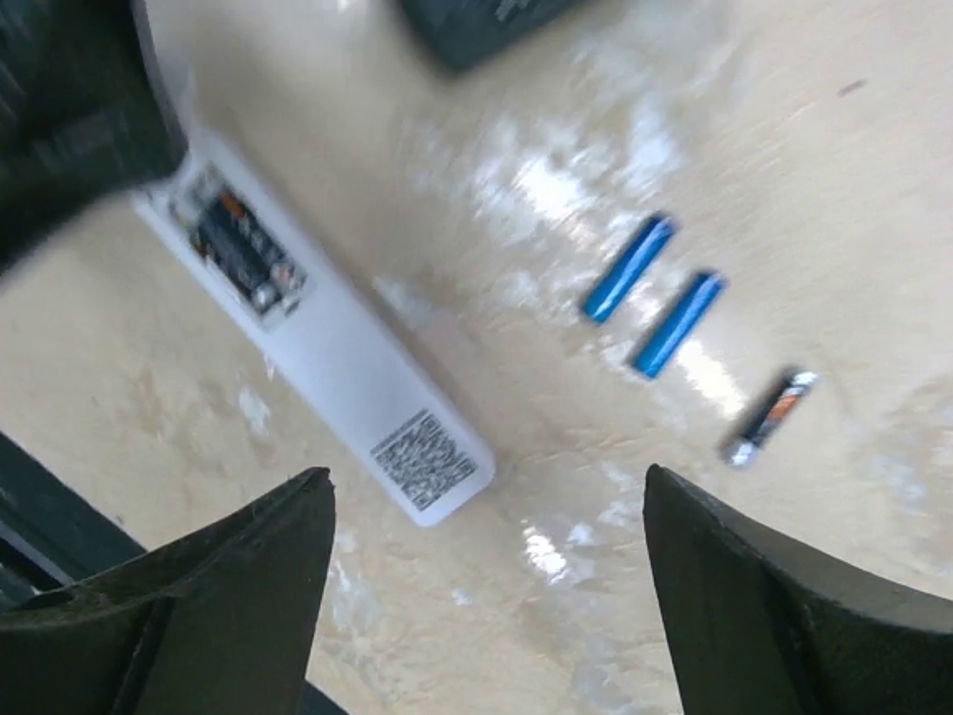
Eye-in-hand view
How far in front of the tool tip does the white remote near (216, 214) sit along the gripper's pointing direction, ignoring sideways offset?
3.7 inches.
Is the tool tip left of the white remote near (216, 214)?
No.
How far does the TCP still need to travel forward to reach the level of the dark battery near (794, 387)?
2.9 inches.
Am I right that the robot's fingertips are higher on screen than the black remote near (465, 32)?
No.
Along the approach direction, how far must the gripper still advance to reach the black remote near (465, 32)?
5.0 inches.
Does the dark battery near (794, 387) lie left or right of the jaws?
Right.
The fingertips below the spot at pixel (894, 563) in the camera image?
No.
